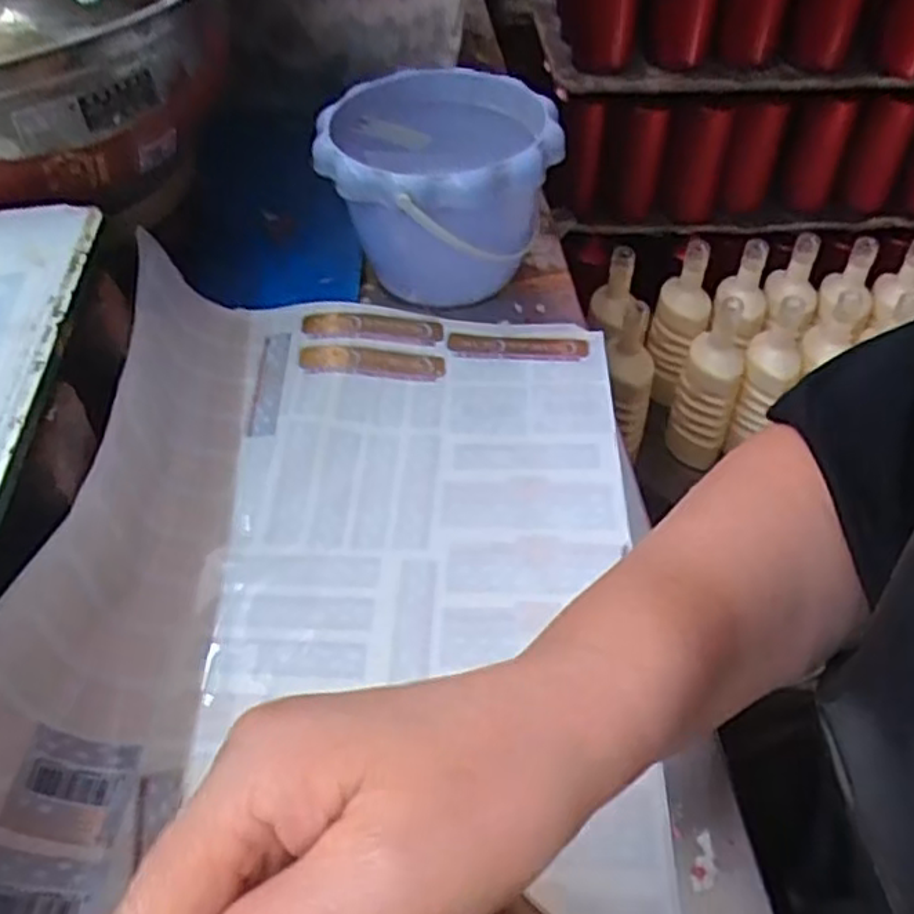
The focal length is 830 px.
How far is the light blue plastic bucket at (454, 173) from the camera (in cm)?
57.4
